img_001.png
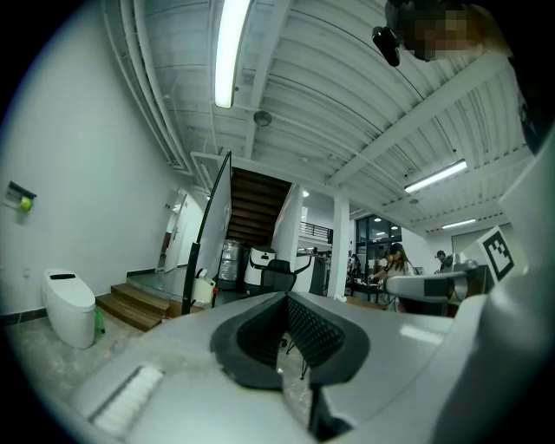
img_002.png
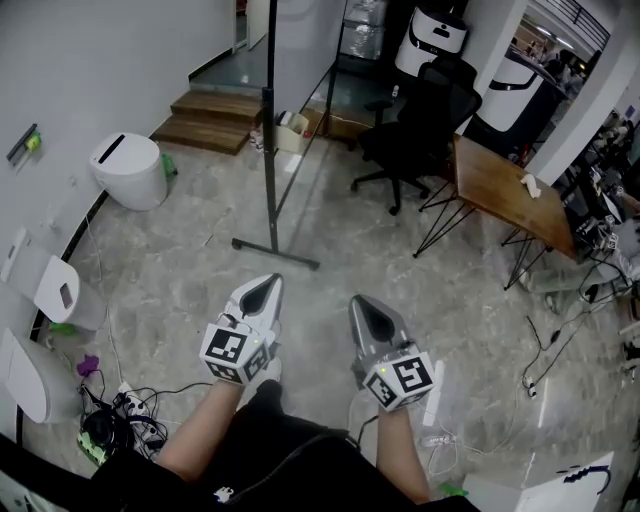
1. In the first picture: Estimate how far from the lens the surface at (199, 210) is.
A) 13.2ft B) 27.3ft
A)
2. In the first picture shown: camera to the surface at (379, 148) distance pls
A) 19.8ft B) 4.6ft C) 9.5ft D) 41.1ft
B)
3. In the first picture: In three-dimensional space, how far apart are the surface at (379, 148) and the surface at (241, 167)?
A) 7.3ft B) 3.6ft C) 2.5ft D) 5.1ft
A)
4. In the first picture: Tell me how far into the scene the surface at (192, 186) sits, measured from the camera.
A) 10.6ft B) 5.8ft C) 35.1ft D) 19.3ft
A)
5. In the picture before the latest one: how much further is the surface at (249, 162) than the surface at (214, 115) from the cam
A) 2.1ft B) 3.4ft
A)
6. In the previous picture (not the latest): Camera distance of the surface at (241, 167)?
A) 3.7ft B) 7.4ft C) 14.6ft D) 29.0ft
B)
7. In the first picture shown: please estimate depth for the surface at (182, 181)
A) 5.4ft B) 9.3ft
B)
